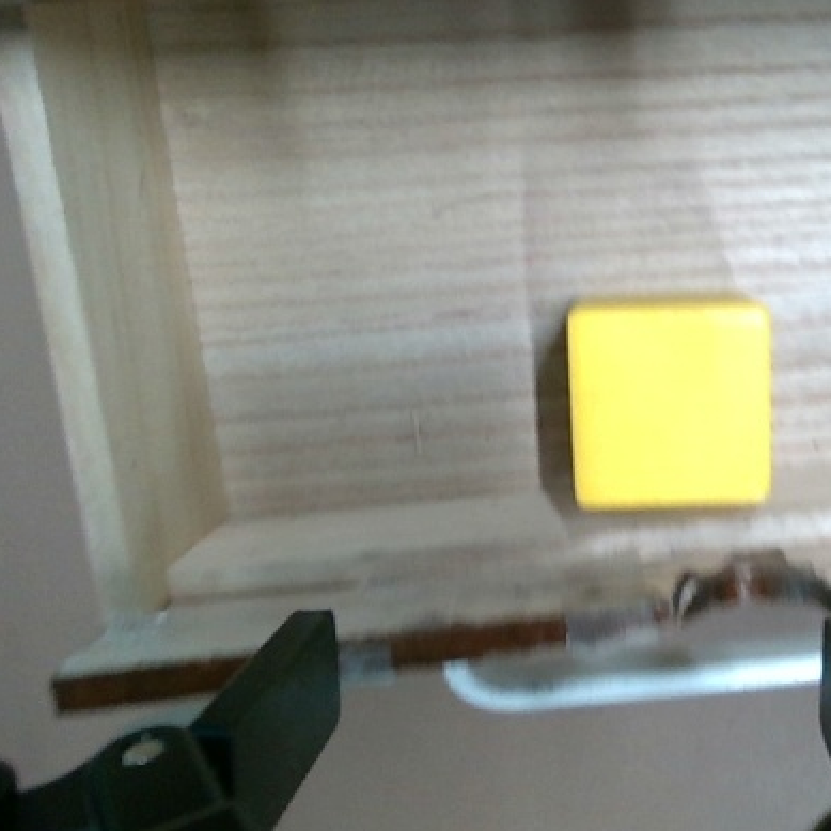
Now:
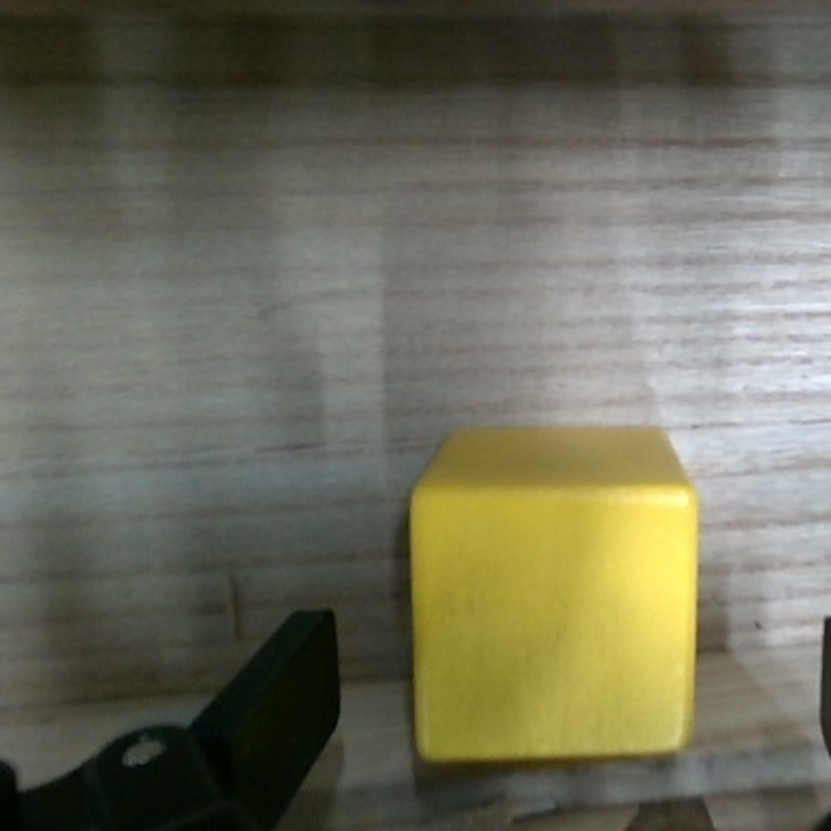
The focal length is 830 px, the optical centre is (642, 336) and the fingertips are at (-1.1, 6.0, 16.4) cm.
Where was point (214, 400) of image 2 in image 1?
[402, 279]
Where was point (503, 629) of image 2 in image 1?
[636, 409]
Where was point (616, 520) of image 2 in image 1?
[713, 330]
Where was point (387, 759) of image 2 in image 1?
[547, 527]
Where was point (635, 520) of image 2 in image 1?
[727, 330]
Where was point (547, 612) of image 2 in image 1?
[667, 396]
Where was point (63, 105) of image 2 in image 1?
[292, 63]
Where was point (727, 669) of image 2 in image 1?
[793, 477]
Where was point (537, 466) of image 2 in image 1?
[653, 300]
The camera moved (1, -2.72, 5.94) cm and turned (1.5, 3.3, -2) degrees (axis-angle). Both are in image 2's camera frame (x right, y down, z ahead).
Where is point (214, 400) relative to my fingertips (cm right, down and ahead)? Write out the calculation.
In image 1: (402, 279)
Lens distortion: small
Corrected for the turn = (402, 279) rotated by (-1.5, -3.3, 2) degrees = (352, 291)
Shift in x = 352 - 214 = 138 px
Pixels from centre = 352 - 642 = -290 px
Depth = (focal length · move right - pixels from centre · move ahead) / shift = (830 · 1 - (-290) · 5.94) / 138 = (830 - (-1722.6)) / 138 = 2552.6 / 138 = 18.5 cm
Right of the camera = (x - centre x) · depth / focal length = (214 - 642) · 18.5 / 830 = -9.5 cm
Down from the camera = (y - centre y) · depth / focal length = (400 - 336) · 18.5 / 830 = 1.4 cm
From the fingertips = (right, down, depth) - fingertips = (-9.5, 1.4, 18.5) - (-1.1, 6.0, 16.4) = (-8.4, -4.6, 2.1) cm
Is that point where the fingertips would close? no
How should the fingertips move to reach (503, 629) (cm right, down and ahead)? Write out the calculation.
In image 1: (636, 409)
Lens distortion: small
Corrected for the turn = (636, 409) rotated by (-1.5, -3.3, 2) degrees = (585, 430)
Shift in y = 430 - 629 = -199 px
Pixels from centre = 430 - 336 = 94 px
Depth = (focal length · move down - pixels from centre · move ahead) / shift = (830 · (-2.72) - 94 · 5.94) / (-199) = (-2257.6 - 558.36) / (-199) = -2815.96 / (-199) = 14.2 cm
Right of the camera = (x - centre x) · depth / focal length = (503 - 642) · 14.2 / 830 = -2.4 cm
Down from the camera = (y - centre y) · depth / focal length = (629 - 336) · 14.2 / 830 = 5.0 cm
From the fingertips = (right, down, depth) - fingertips = (-2.4, 5.0, 14.2) - (-1.1, 6.0, 16.4) = (-1.3, -1.0, -2.2) cm
Is that point where the fingertips would close? maybe
